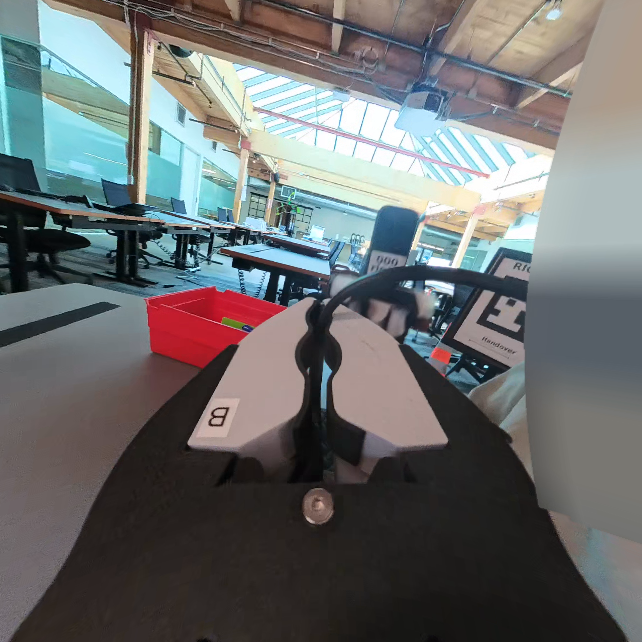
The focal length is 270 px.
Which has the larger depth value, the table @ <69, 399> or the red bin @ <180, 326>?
red bin
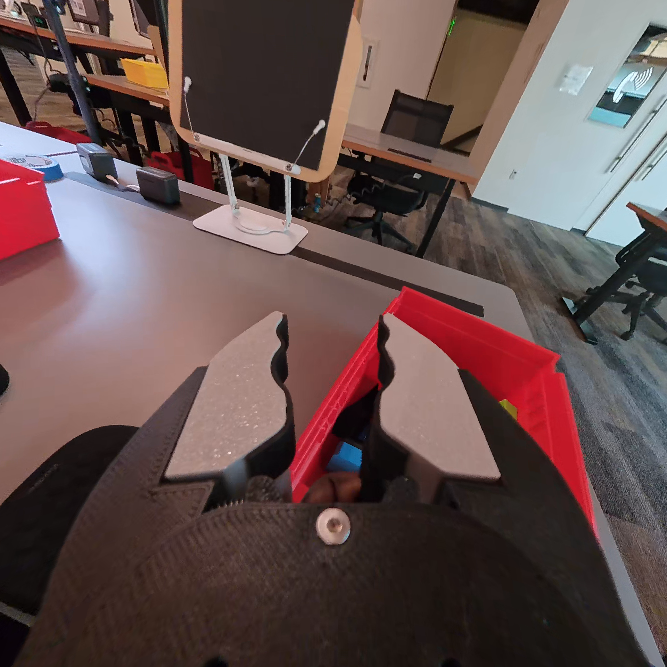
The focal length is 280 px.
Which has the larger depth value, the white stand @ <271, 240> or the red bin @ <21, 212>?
white stand
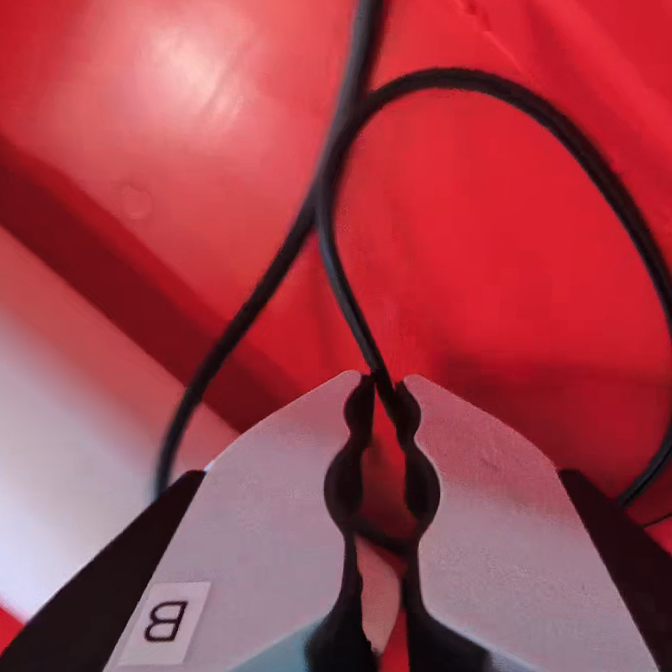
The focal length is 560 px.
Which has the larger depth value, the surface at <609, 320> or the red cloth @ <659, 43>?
surface at <609, 320>
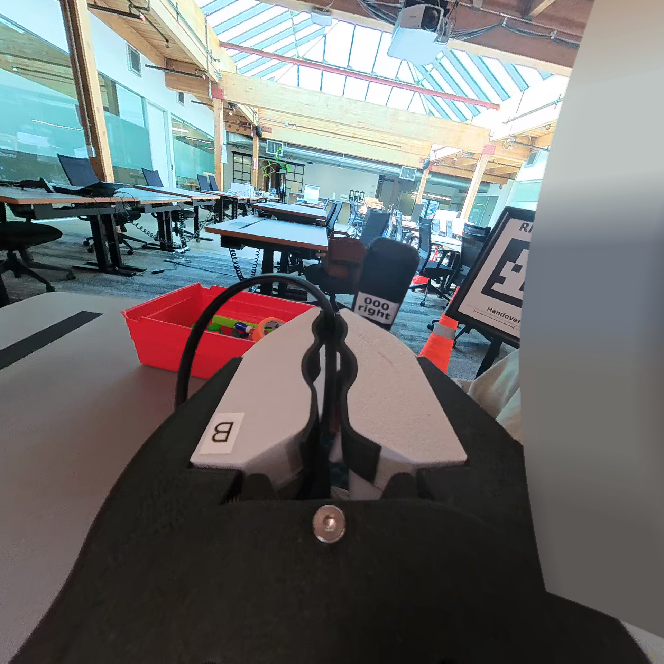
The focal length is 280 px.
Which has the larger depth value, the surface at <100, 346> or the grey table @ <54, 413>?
surface at <100, 346>
